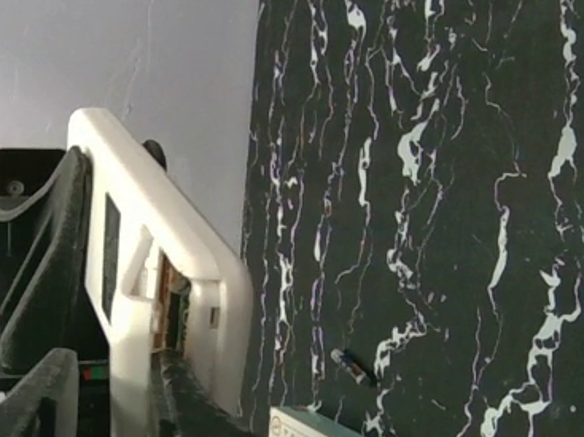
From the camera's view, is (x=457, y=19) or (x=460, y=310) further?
(x=457, y=19)

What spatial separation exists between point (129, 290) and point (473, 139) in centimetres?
35.7

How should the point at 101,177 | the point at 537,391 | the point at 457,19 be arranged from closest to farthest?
the point at 101,177 < the point at 537,391 < the point at 457,19

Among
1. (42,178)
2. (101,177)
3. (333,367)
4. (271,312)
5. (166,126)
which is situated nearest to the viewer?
(101,177)

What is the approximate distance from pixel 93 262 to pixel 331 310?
400mm

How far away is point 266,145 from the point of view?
2.327 ft

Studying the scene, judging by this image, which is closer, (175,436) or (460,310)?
(175,436)

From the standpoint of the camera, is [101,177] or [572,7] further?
[572,7]

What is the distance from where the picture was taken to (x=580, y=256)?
0.40 metres

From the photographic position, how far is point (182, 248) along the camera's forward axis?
0.14 metres

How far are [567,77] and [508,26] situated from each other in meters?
0.06

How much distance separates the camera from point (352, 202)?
577mm

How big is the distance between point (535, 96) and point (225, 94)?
38.4 centimetres

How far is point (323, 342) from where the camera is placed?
1.948 feet

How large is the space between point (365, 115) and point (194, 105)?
23.0cm

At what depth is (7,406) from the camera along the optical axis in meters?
0.10

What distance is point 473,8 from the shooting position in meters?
0.48

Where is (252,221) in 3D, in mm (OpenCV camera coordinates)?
(-43, 4, 723)

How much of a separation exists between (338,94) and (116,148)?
17.11 inches

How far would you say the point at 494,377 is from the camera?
1.433 feet

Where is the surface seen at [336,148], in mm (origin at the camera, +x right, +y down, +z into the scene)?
(34, -57, 602)

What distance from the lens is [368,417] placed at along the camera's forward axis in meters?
0.53

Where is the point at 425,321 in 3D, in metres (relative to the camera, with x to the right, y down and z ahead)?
(0.088, 0.071, 0.492)
